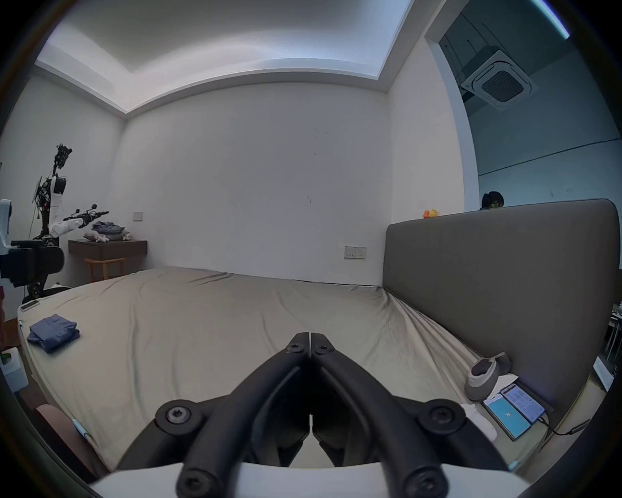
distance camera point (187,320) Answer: 0.619 m
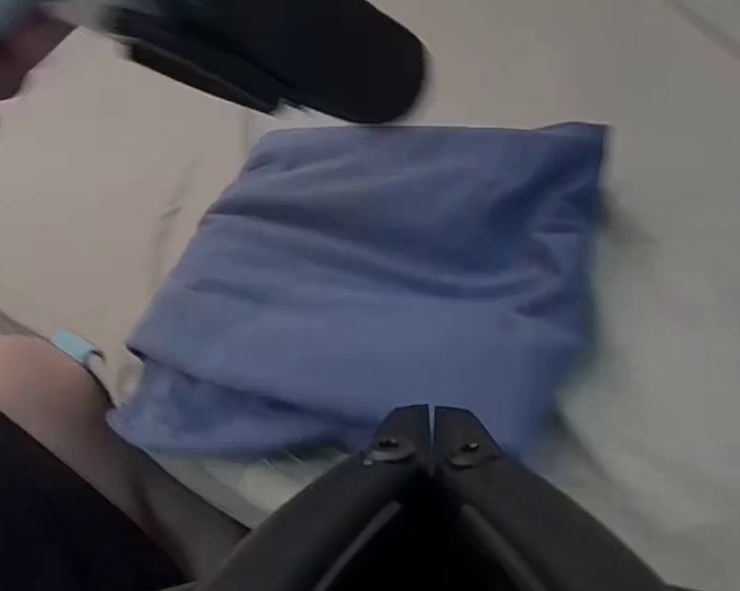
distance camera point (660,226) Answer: 0.246 m
